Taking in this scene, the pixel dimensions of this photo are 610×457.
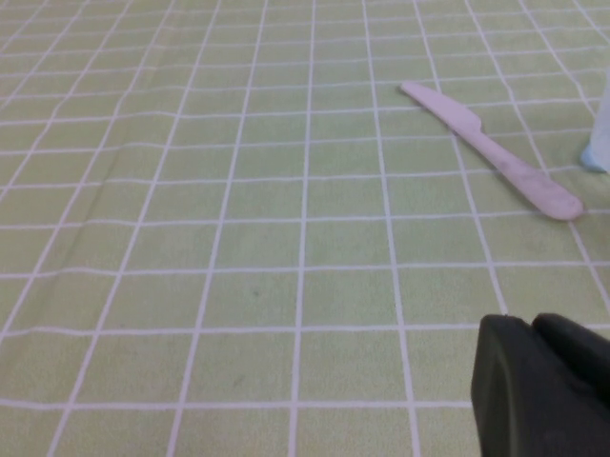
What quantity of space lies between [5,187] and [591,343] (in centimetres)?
38.9

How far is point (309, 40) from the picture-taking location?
0.53m

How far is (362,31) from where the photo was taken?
533 millimetres

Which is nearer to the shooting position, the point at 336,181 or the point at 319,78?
the point at 336,181

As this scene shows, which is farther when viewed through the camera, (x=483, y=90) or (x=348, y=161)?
(x=483, y=90)

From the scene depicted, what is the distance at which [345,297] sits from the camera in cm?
29.5

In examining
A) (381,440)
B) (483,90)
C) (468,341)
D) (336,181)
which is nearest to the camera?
(381,440)

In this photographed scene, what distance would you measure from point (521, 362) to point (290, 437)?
0.17m

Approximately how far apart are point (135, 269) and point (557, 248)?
22.8cm

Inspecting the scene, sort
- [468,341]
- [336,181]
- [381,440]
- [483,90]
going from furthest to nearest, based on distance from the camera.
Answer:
[483,90] > [336,181] > [468,341] > [381,440]

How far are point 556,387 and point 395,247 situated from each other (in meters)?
0.24

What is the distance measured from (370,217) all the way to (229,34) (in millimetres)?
299

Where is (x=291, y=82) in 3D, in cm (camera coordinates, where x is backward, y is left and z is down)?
(-47.1, 1.3, -12.3)

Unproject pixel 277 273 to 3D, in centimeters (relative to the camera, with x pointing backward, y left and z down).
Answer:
(-31.1, 1.6, 2.1)

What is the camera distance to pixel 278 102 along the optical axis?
44.9 cm

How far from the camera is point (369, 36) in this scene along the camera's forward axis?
52.5 centimetres

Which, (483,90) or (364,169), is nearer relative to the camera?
(364,169)

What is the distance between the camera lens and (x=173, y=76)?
0.49 metres

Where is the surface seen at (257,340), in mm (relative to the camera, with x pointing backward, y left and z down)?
(-278, 24, 51)

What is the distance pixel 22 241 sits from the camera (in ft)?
1.14

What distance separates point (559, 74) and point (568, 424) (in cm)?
43.1

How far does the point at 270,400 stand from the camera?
0.831 feet

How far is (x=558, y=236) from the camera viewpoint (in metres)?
0.32
